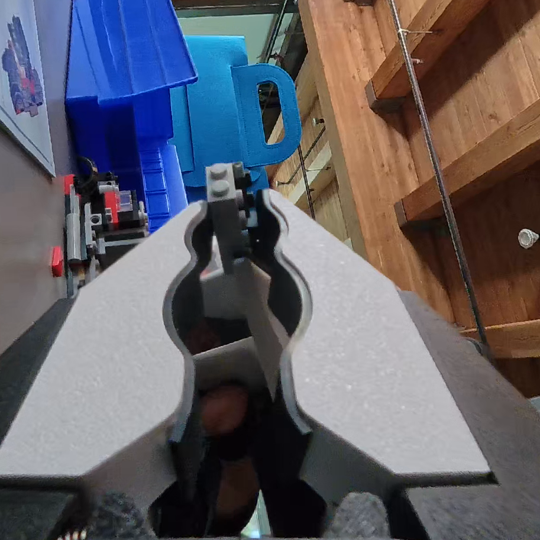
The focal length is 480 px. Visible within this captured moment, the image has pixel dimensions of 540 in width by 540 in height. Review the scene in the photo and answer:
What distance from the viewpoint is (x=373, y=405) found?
0.246ft

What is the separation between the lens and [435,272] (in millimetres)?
4431

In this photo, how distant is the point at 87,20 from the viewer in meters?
0.463

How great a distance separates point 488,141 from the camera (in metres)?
3.199

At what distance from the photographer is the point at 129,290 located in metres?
0.095

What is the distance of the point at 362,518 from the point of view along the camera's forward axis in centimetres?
6.0

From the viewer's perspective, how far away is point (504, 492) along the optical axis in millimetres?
65

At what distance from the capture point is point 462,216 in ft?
13.199

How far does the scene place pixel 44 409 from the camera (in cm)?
7.1
